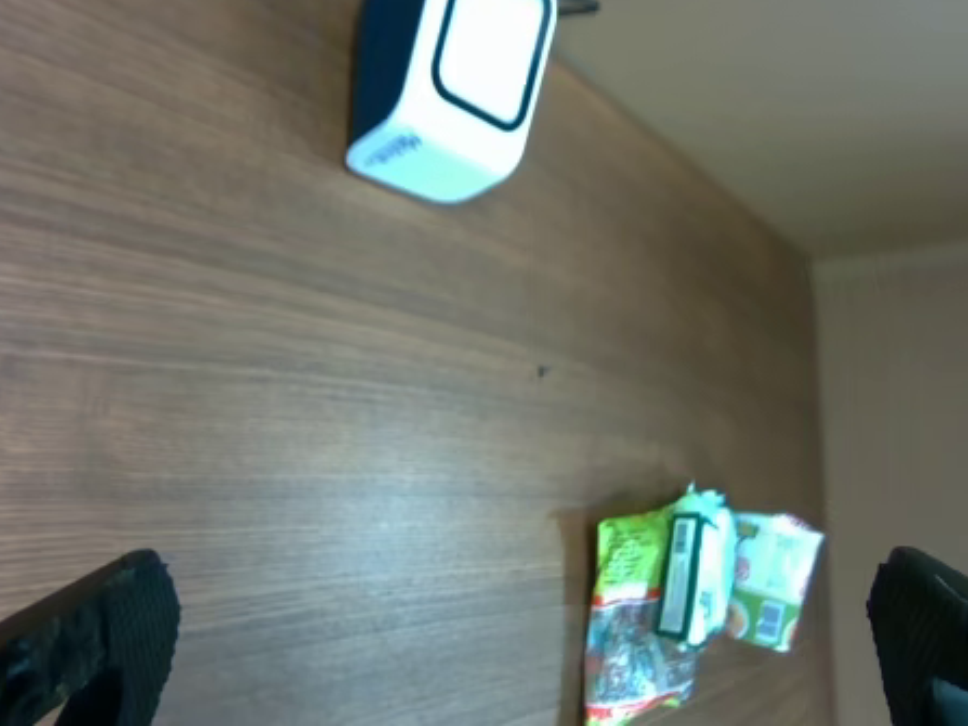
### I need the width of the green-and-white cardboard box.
6.2 centimetres.

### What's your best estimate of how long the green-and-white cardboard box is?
11.1 centimetres.

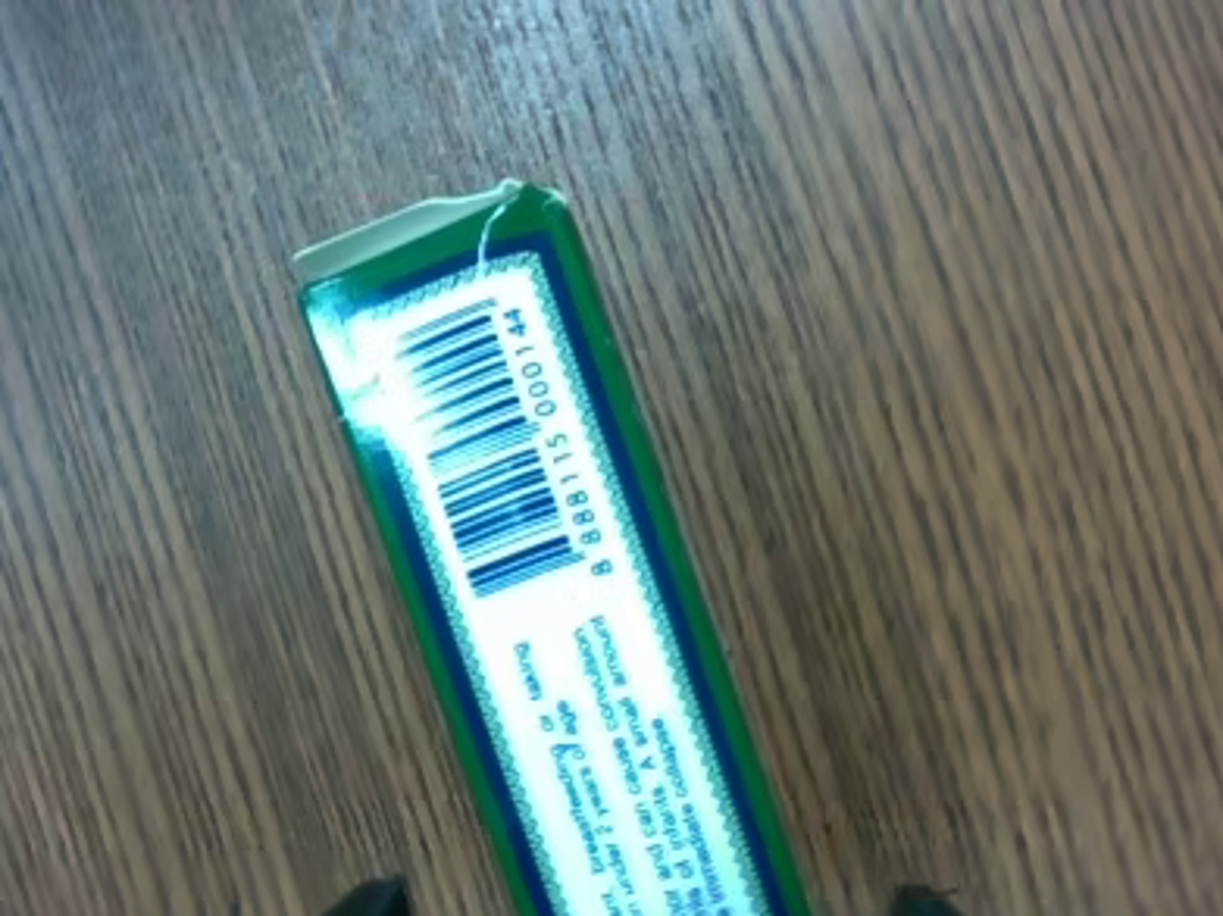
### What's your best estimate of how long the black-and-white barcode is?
2.2 centimetres.

